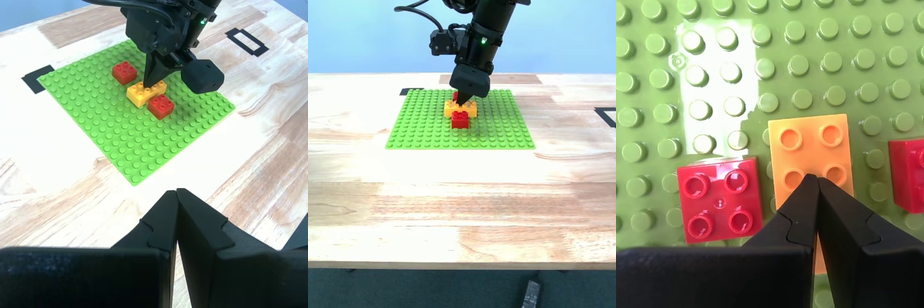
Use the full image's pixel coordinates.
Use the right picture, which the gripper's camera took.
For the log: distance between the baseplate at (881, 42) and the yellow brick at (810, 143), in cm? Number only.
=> 5.3
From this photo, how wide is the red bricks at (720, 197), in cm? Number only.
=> 2.8
